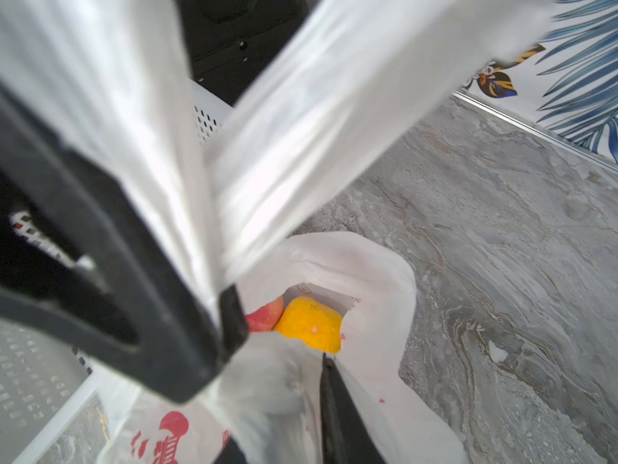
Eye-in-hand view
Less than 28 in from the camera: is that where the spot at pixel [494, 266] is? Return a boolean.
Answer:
True
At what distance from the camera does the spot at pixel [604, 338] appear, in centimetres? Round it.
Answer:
Around 31 cm
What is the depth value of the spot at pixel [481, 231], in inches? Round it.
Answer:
Around 14 in
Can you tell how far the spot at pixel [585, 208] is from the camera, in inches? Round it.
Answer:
Around 14 in
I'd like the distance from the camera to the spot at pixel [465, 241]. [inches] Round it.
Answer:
Around 14 in
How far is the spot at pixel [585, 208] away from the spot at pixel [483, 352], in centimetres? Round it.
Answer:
Around 25 cm
